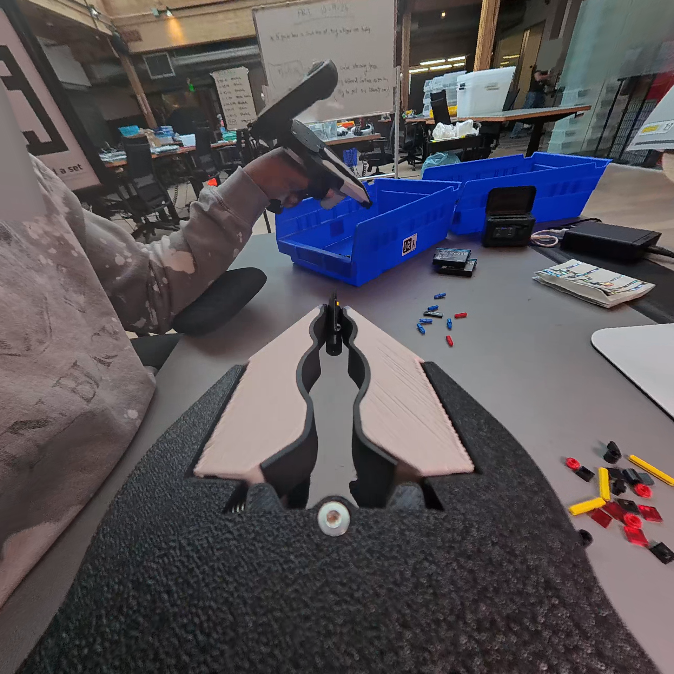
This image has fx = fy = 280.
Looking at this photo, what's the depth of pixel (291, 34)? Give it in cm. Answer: 182.3
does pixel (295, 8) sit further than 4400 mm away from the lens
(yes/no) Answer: No
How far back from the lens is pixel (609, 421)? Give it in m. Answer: 0.229
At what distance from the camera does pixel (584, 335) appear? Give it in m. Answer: 0.312
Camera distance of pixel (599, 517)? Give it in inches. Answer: 7.0
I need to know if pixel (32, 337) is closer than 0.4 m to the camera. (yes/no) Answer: Yes
